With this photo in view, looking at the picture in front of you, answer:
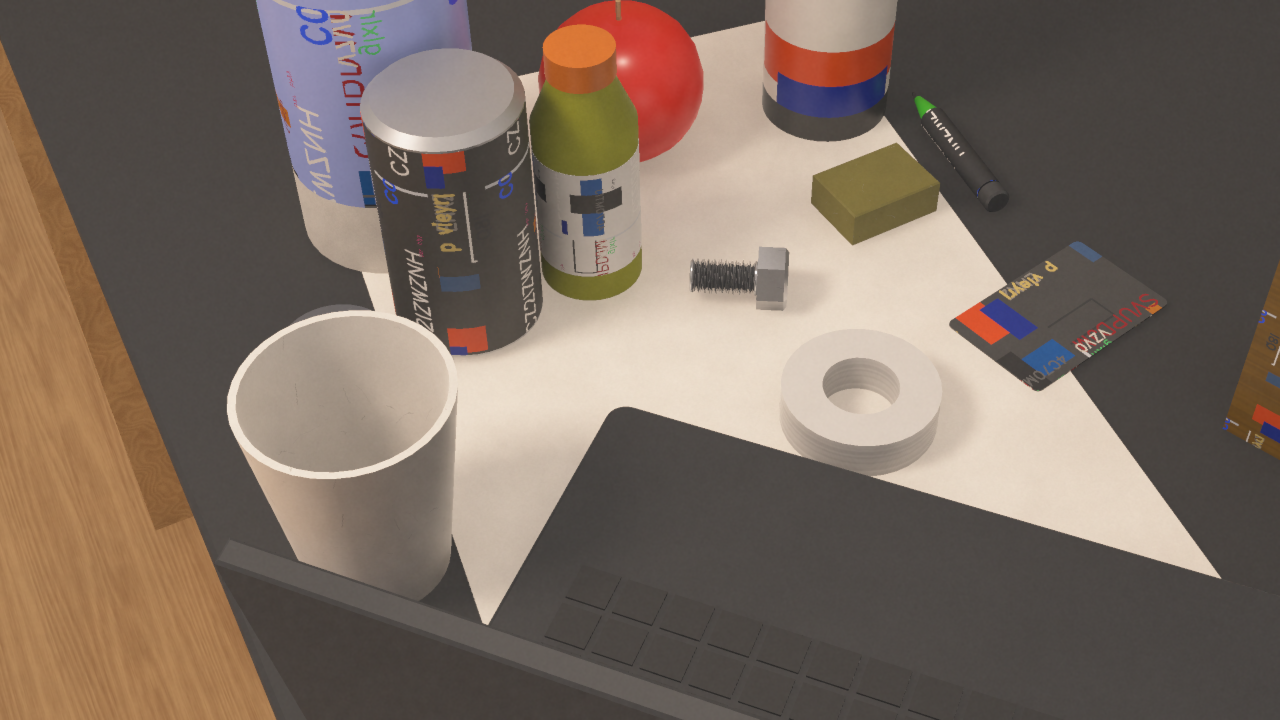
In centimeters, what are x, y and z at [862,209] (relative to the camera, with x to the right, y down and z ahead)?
(10.2, -6.9, 77.9)

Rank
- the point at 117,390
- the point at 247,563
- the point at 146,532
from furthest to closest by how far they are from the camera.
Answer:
the point at 146,532
the point at 117,390
the point at 247,563

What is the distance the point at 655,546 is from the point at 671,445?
5.2 centimetres

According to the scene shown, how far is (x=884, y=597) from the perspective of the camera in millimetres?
637

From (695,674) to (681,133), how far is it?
0.30 metres

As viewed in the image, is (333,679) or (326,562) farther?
(326,562)

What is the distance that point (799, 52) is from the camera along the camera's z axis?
810 mm

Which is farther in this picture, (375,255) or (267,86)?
(267,86)

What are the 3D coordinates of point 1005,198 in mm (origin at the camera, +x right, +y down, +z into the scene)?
(172, -76, 801)

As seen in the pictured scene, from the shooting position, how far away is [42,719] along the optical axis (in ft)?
4.68

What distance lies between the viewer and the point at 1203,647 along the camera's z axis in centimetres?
61.8

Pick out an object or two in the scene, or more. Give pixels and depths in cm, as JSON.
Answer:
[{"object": "card", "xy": [1057, 315], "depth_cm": 75.4}, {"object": "bottle", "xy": [586, 168], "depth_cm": 71.3}]

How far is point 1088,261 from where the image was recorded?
778 millimetres

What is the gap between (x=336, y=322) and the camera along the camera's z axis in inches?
24.83

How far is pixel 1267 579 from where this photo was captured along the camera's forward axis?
2.150 feet

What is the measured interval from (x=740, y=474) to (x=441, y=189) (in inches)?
6.46

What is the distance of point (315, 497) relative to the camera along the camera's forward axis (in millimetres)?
586

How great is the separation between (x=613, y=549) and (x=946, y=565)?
0.417ft
